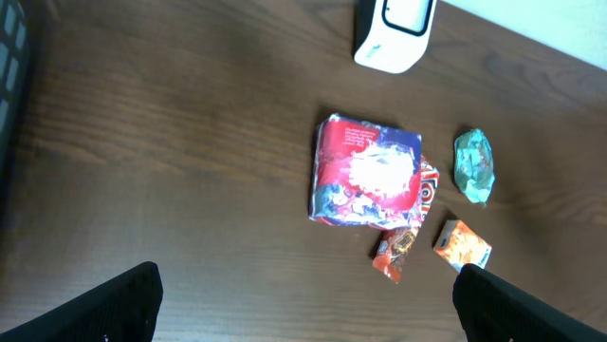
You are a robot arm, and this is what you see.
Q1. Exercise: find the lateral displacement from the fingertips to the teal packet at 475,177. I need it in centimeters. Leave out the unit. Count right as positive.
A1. 24

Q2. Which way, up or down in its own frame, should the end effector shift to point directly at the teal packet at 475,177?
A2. down

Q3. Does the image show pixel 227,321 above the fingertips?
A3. no

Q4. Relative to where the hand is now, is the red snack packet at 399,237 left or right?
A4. right

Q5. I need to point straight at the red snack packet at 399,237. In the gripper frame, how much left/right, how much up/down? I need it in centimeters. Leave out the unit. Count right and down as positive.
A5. [12, 17]

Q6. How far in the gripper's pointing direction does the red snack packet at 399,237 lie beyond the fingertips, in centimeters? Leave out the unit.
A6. 24

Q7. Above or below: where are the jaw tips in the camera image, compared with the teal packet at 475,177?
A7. below

